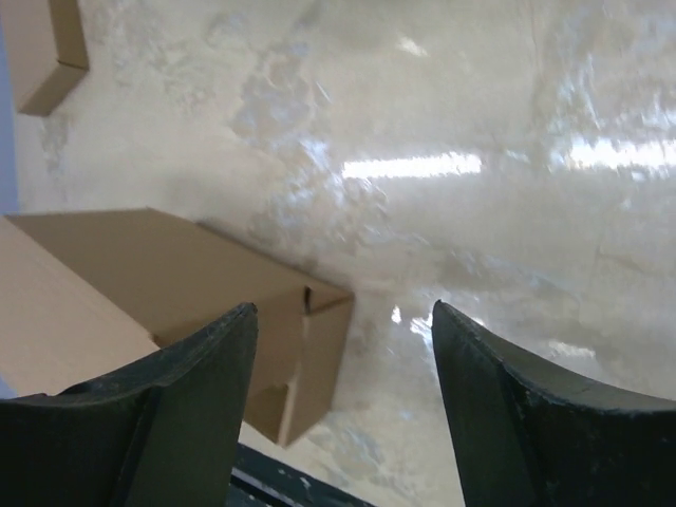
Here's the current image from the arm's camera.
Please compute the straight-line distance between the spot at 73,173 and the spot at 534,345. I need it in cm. 53.5 cm.
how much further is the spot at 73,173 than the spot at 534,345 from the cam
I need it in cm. 28.5 cm.
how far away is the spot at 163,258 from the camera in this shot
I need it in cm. 24.6 cm.
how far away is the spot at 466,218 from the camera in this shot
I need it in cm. 22.8 cm.
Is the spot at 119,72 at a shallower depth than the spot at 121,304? Nope.
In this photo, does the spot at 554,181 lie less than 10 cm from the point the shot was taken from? Nope.
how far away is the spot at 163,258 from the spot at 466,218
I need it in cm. 17.7 cm.
